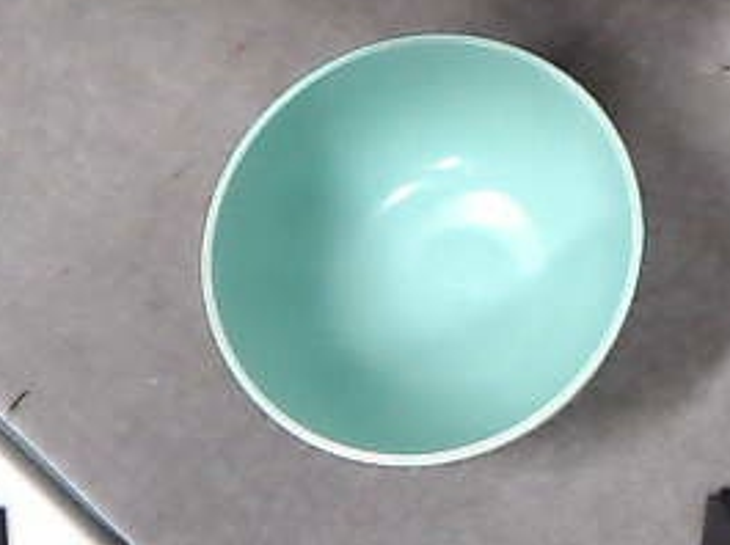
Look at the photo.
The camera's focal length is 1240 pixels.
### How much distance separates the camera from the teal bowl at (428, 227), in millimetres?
About 380 millimetres

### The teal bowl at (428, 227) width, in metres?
About 0.118 metres

